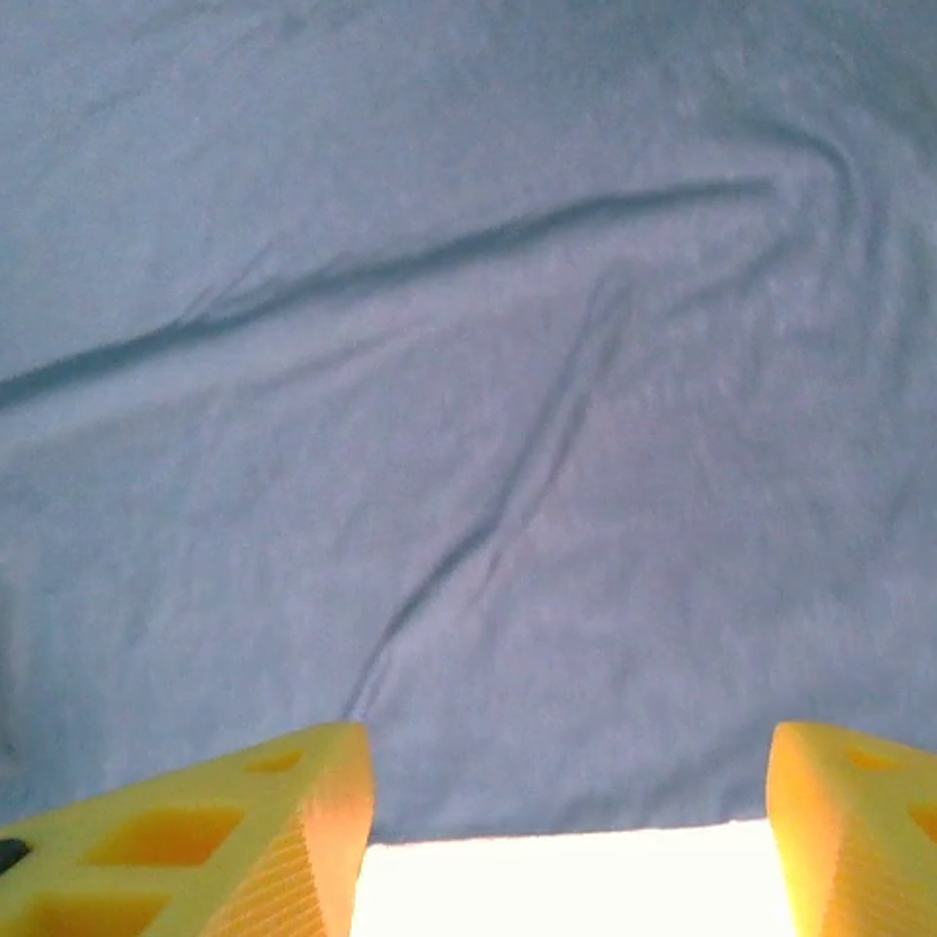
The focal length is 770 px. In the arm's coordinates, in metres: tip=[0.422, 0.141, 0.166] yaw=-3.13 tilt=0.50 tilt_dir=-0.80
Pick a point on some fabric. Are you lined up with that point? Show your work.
Fabric: at (561, 391)
Going straight down, the gripper lands at: (745, 536)
Gap right in the picture: about -0.060 m
Gap up in the picture: about 0.047 m
Picture right, in the arm's axes = (cos(yaw), sin(yaw)) = (cos(-3.13), sin(-3.13)) = (-1.000, -0.012)
Picture up, in the arm's axes = (-sin(yaw), cos(yaw)) = (0.012, -1.000)
Move = gap right * picture right + gap up * picture up = -0.060 * (-1.000, -0.012) + 0.047 * (0.012, -1.000) = (0.061, -0.046) m
New position = tip + move = (0.422, 0.141) + (0.061, -0.046) = (0.483, 0.095) m
Distance to move = sqrt(0.061^2 + (-0.046)^2) = 0.076 m
Lined up (within 0.02 m)? 0.076 >= 0.02, so no
